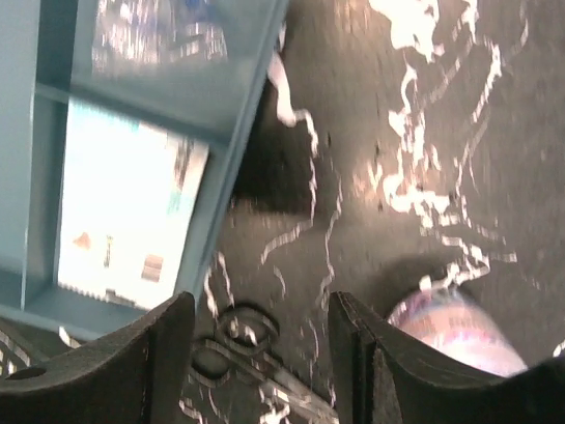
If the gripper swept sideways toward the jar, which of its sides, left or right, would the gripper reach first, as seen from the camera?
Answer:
left
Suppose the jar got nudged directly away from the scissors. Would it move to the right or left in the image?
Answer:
right
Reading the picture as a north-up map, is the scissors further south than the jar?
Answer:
yes
